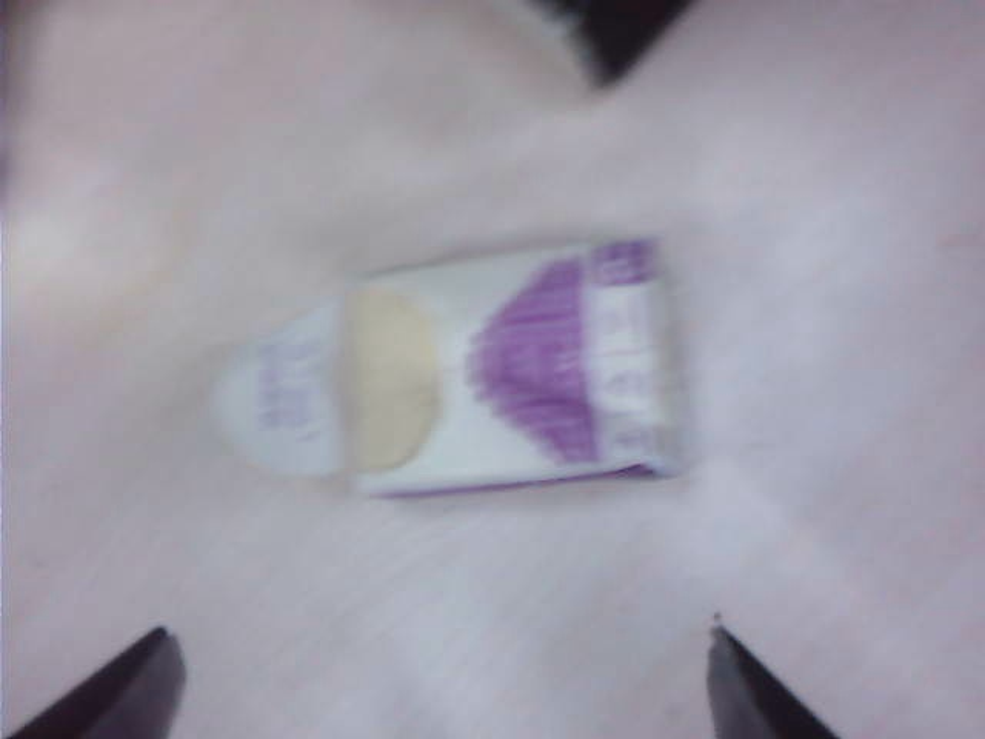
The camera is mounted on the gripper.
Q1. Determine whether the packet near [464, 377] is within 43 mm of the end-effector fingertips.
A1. Nope

